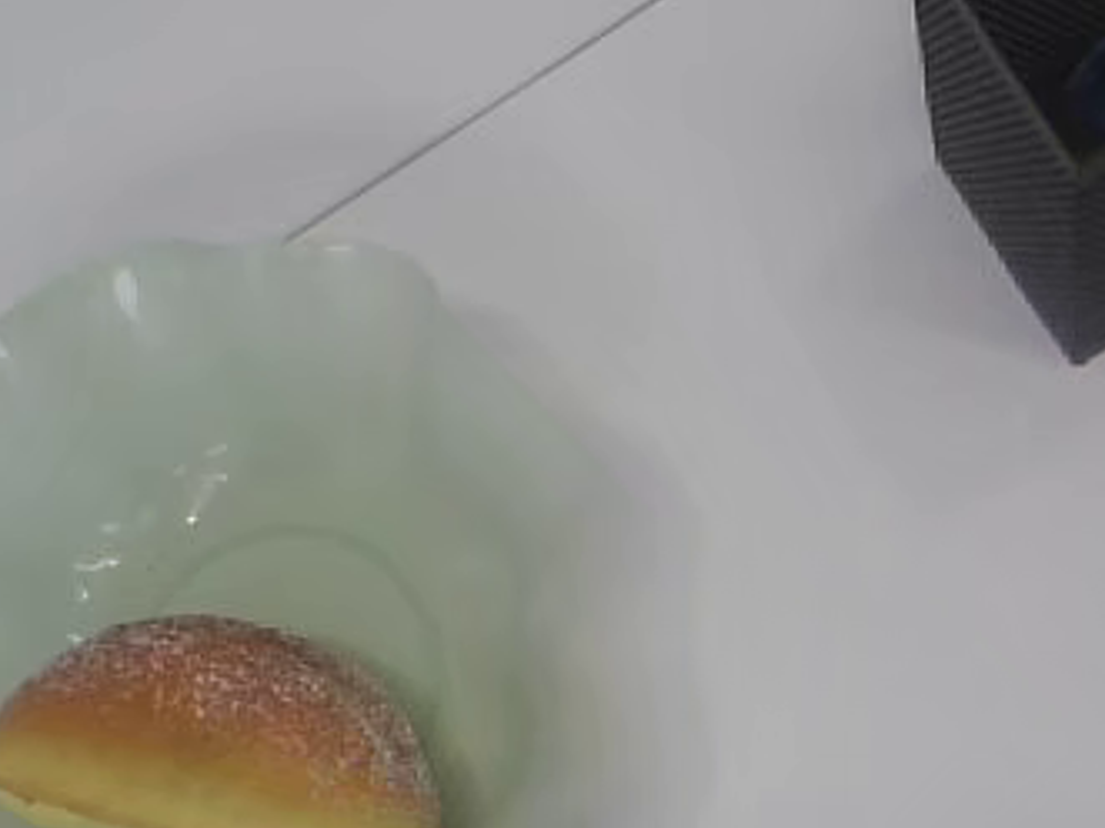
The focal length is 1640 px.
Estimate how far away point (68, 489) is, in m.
0.45
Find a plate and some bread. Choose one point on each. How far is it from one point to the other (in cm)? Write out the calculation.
Plate: pixel (258, 429), depth: about 44.5 cm
Bread: pixel (228, 746), depth: about 37.7 cm
Difference in the image plane: about 8.1 cm
Depth difference = 44.5 - 37.7 = 6.8 cm
Total distance = sqrt(difference in the image plane^2 + depth difference^2) = sqrt(8.1^2 + 6.8^2) = 10.6 cm
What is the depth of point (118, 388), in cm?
43.6
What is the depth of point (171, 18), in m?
0.50
